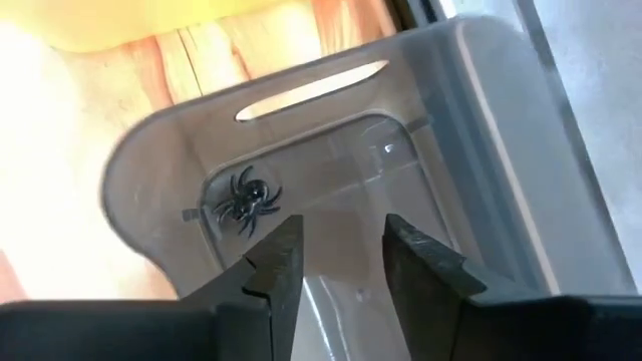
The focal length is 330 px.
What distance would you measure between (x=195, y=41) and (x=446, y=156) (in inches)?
6.02

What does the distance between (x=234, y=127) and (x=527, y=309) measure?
152 millimetres

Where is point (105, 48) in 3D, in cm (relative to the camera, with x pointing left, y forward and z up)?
(10.4, 15.7, 6.4)

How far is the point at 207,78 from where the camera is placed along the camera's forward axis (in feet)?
0.554

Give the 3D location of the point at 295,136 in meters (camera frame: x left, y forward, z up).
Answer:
(0.013, 0.177, 0.024)

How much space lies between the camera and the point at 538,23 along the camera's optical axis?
220 mm

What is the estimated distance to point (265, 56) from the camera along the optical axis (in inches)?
6.94

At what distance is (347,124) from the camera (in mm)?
184

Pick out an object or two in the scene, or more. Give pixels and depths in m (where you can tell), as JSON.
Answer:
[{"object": "black spider", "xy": [243, 202], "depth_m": 0.167}, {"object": "grey tray", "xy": [151, 181]}]

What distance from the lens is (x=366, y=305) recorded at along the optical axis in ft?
0.590

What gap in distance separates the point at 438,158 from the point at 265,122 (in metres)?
0.103

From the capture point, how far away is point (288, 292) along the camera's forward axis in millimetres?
74

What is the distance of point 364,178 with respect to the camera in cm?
18.3

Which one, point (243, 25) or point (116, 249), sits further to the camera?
point (243, 25)

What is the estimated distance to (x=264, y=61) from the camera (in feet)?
0.578

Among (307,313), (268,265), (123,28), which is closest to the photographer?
(268,265)

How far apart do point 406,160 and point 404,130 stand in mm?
18

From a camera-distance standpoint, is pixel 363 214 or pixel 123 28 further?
pixel 363 214
